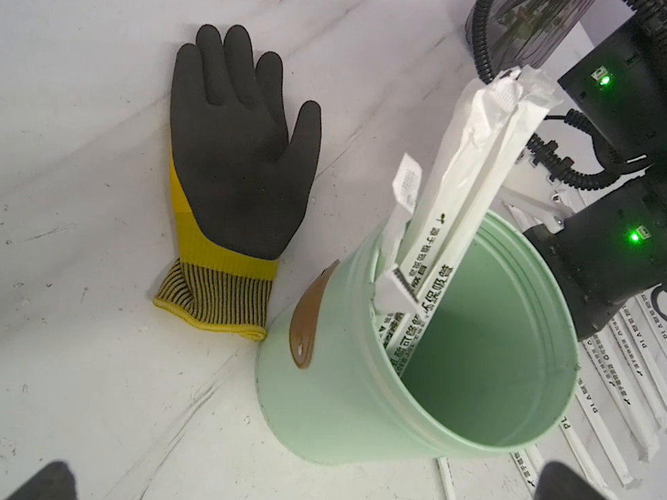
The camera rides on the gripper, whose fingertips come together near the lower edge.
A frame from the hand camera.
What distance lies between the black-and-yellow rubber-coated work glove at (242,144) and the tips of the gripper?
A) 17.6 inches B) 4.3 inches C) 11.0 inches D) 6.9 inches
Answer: C) 11.0 inches
